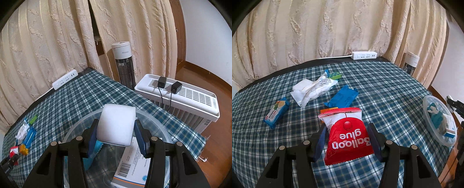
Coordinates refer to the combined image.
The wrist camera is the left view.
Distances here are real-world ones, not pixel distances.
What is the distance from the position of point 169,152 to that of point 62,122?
11.85 inches

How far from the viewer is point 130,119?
0.359ft

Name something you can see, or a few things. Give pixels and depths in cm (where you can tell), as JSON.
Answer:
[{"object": "barcode", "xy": [124, 169], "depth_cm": 11.0}, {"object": "tower fan", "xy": [124, 65], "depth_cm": 56.9}, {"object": "teal cloth", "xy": [98, 146], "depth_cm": 16.4}, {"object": "clear round plastic bowl", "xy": [153, 120]}]

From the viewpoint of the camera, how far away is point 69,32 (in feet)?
1.232

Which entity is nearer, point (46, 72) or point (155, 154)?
point (155, 154)

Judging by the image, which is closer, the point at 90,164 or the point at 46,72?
the point at 90,164

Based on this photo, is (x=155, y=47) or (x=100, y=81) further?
(x=155, y=47)

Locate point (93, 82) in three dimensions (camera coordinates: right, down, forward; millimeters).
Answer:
(-105, -69, 393)

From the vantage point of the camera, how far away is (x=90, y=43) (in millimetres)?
425

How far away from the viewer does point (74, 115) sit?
0.871 ft

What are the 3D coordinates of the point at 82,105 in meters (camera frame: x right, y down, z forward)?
(-0.116, 0.025, 0.293)

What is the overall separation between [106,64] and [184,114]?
0.598 m

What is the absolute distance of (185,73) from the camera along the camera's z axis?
1.554 m

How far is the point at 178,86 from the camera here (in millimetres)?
373

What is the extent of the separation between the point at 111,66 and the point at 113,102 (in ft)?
1.293

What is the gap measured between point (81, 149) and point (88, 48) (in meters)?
0.520

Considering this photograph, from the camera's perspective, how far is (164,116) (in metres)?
0.187

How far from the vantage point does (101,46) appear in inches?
20.64
